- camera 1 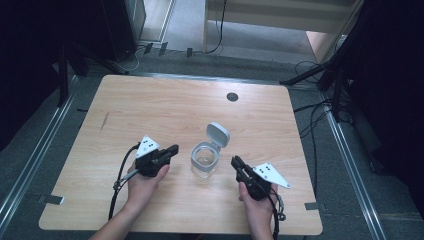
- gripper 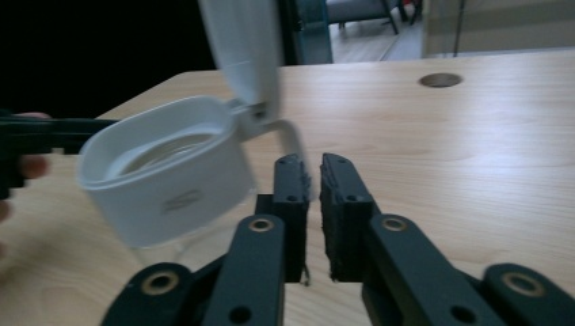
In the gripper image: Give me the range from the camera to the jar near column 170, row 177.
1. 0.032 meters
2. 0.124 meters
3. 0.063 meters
2
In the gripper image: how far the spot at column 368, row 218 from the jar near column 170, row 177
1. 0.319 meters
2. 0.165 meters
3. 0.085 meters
3
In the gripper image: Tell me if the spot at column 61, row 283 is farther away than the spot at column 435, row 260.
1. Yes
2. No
1
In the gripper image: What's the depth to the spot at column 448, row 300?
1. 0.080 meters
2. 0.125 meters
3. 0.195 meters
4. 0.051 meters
4
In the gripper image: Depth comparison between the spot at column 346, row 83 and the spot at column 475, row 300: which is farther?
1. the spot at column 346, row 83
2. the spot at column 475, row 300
1
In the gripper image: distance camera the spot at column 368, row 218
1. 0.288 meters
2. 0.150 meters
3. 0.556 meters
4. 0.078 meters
4
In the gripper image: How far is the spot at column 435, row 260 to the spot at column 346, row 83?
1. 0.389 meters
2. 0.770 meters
1
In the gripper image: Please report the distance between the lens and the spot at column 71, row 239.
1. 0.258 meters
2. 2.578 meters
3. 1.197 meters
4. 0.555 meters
1
